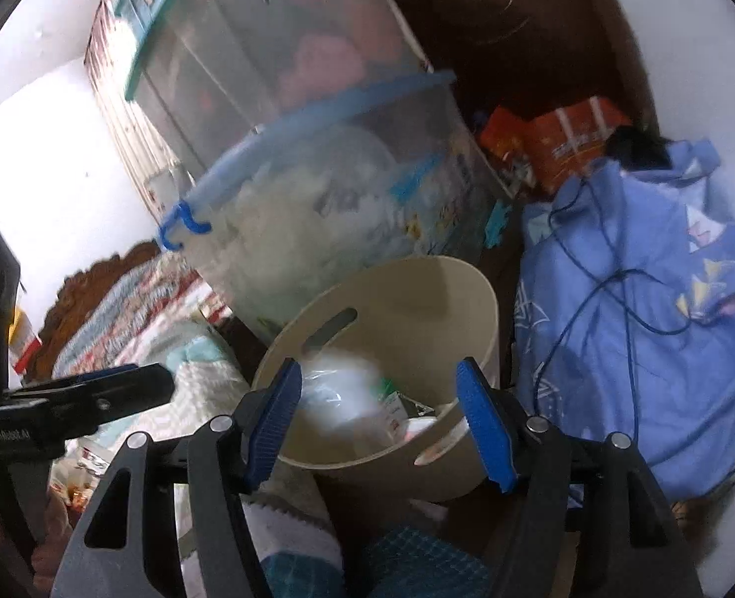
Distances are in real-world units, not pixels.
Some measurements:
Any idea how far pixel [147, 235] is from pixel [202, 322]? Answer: 218.1 cm
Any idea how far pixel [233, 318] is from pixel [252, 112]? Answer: 46.8 cm
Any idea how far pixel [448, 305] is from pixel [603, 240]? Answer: 26.9 cm
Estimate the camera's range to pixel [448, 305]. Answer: 29.1 cm
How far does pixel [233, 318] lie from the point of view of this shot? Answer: 64.9 cm
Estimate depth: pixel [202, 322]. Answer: 54.3 cm
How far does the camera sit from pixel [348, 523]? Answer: 27.0 cm
